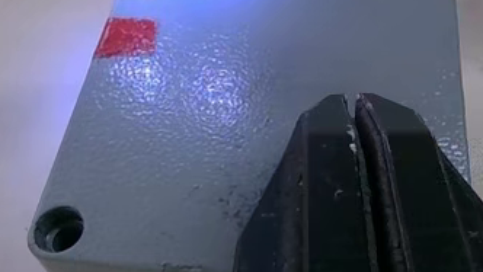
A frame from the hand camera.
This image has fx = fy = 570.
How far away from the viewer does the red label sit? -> 0.114 m
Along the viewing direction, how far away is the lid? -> 0.108 m
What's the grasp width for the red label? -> 0.011 m
